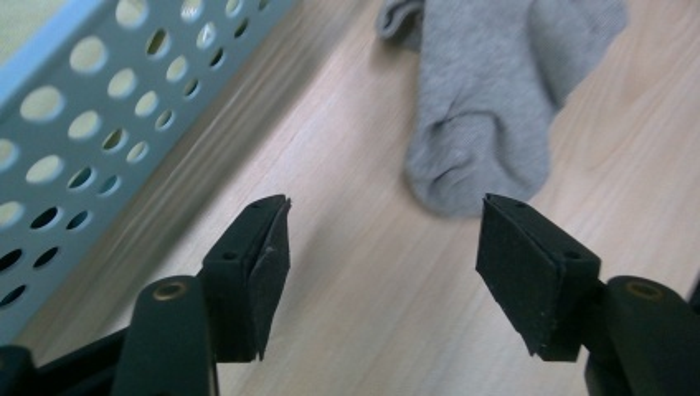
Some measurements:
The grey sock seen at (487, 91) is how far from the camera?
0.142 m.

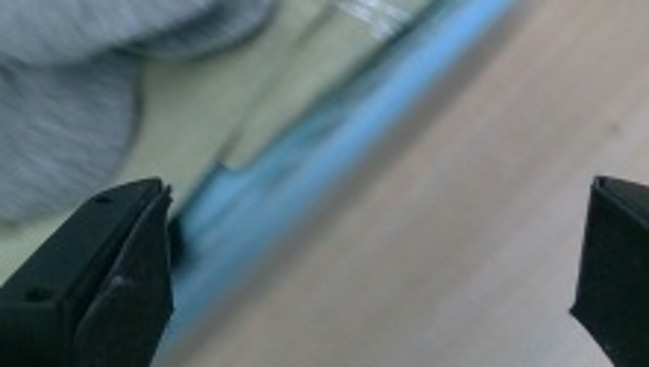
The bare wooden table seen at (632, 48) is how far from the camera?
0.233 m.

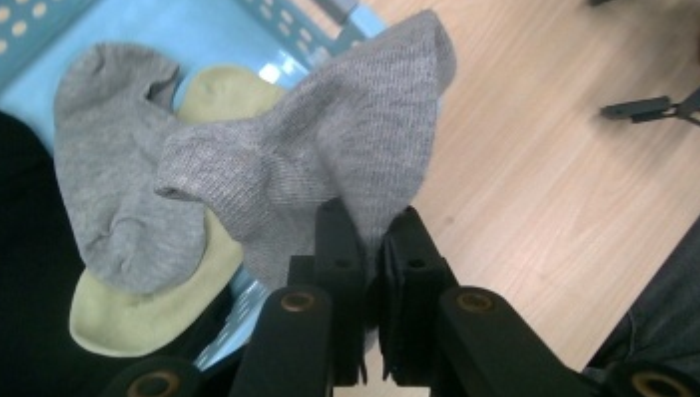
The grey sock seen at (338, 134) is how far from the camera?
0.105 m.

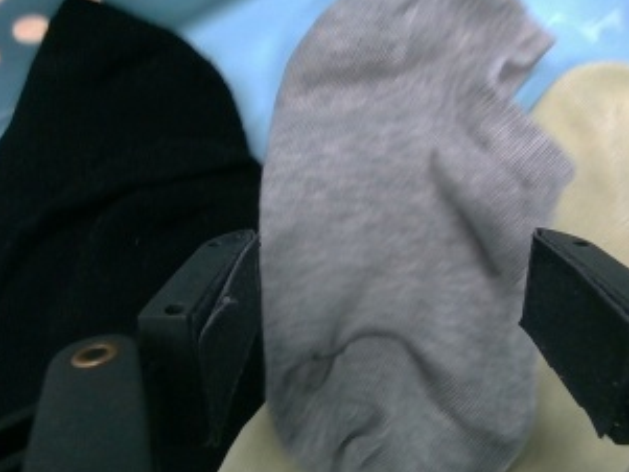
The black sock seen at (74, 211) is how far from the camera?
0.118 m.

